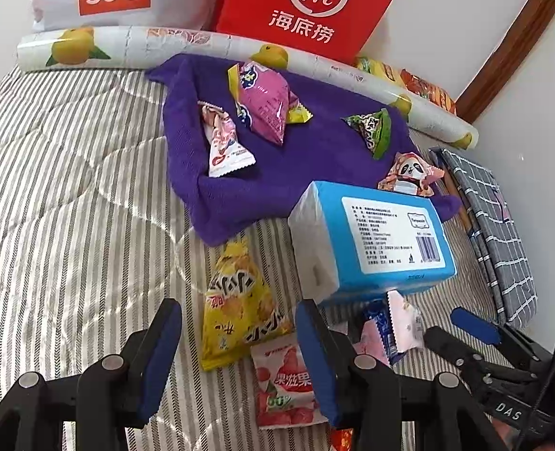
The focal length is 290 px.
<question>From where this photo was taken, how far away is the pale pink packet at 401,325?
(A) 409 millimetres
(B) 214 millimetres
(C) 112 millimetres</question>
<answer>B</answer>
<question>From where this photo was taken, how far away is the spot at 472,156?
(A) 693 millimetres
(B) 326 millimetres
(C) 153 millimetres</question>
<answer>A</answer>
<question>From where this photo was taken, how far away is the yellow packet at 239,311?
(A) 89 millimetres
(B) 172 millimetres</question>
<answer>B</answer>
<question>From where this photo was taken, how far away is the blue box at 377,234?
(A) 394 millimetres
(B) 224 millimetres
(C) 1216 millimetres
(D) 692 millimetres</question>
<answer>B</answer>
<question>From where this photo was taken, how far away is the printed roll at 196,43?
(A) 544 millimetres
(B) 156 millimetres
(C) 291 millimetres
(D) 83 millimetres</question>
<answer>C</answer>
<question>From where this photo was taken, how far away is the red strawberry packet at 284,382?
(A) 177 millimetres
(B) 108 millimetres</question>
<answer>A</answer>
